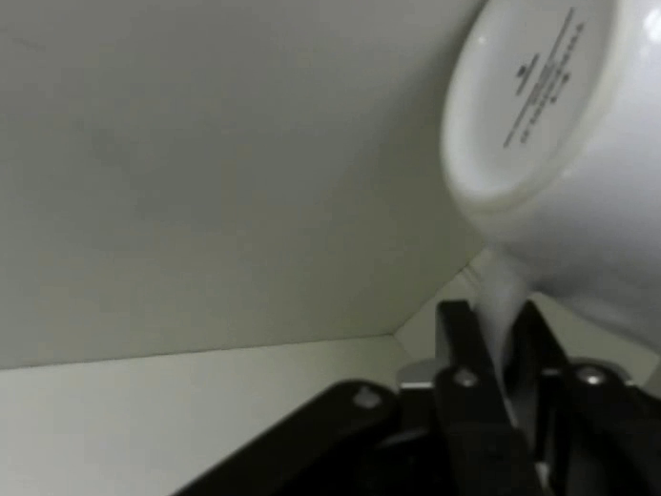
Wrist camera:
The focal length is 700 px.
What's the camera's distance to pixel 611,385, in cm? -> 12.3 centimeters
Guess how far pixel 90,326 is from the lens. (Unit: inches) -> 6.3 inches
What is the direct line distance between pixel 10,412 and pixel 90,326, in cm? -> 2.4 centimeters
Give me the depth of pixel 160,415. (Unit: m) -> 0.178 meters
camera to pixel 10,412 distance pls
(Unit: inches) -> 5.9 inches
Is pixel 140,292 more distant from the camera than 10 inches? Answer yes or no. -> no
